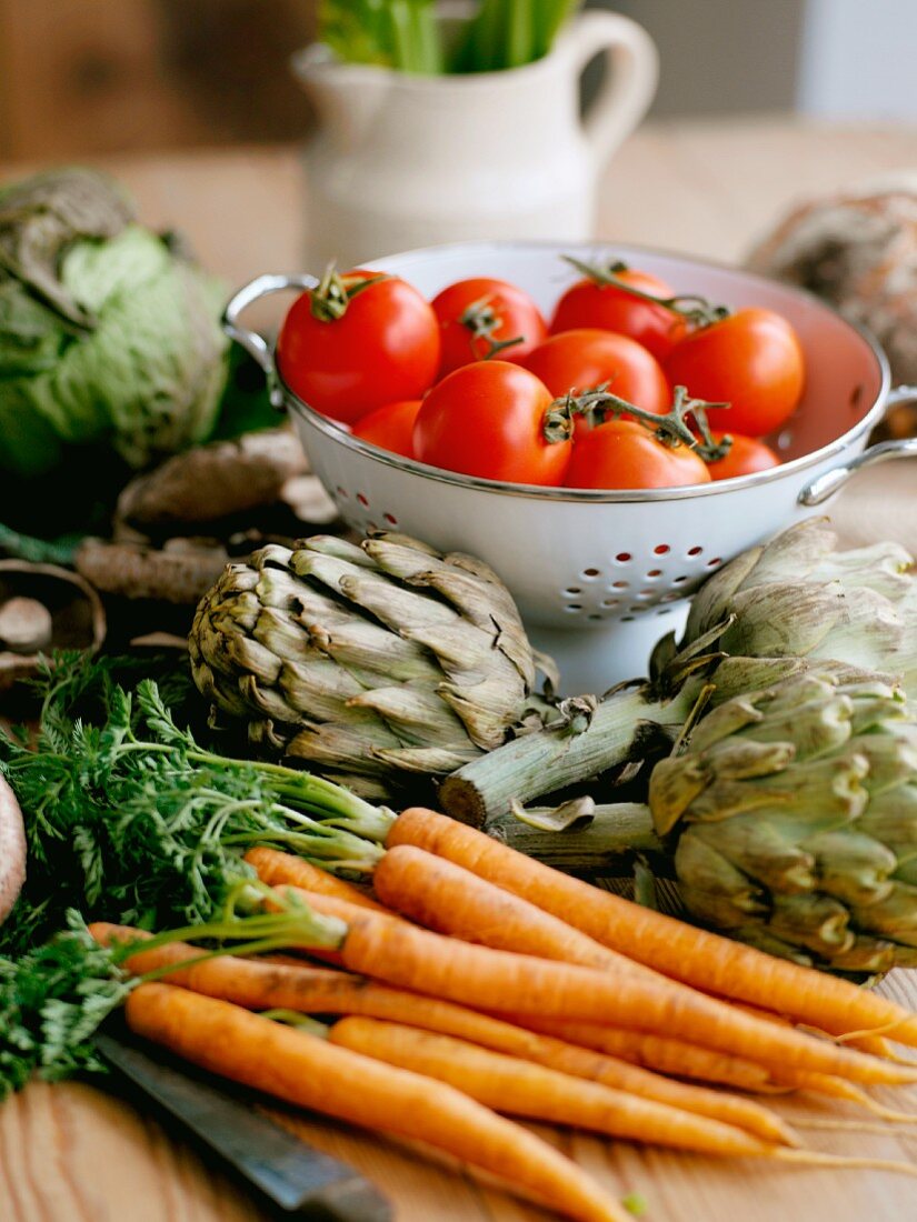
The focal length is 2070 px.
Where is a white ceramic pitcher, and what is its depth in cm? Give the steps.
Position in the image: (467, 144)
Endpoints: (308, 188), (653, 93)
Size in pixels = √((653 - 308)² + (188 - 93)²) = 358 px
Physical size ≈ 16.7 cm
Distance from the camera = focal length × physical size / size in pixels = 2070 × 16.7 / 358 = 96.6 cm
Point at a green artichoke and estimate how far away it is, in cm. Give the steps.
Position in the image: (365, 657)
Endpoints: (191, 632), (534, 679)
Size in pixels = √((534 - 191)² + (679 - 632)²) = 346 px
Physical size ≈ 10.9 cm
Distance from the camera = focal length × physical size / size in pixels = 2070 × 10.9 / 346 = 65.2 cm
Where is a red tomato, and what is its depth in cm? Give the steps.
Position in the image: (359, 347)
Endpoints: (280, 370), (438, 326)
Size in pixels = √((438 - 280)² + (370 - 326)²) = 164 px
Physical size ≈ 5.8 cm
Distance from the camera = focal length × physical size / size in pixels = 2070 × 5.8 / 164 = 73.2 cm
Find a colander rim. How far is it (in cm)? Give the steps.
Position in the image: (604, 493)
Endpoints: (286, 401), (888, 391)
Size in pixels = √((888 - 286)² + (401 - 391)²) = 602 px
Physical size ≈ 19.7 cm
Distance from the camera = focal length × physical size / size in pixels = 2070 × 19.7 / 602 = 67.7 cm
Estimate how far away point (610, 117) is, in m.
1.038
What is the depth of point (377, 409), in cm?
73.6
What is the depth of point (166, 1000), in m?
0.590
